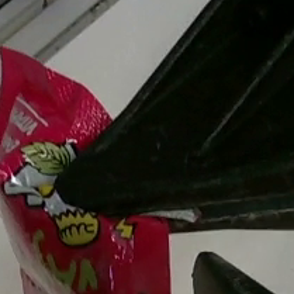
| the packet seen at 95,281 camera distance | 13 centimeters |
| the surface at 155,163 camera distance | 14 centimeters |
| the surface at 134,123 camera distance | 15 centimeters |
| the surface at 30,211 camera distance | 13 centimeters |
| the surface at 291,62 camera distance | 15 centimeters |
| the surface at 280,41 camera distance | 15 centimeters |
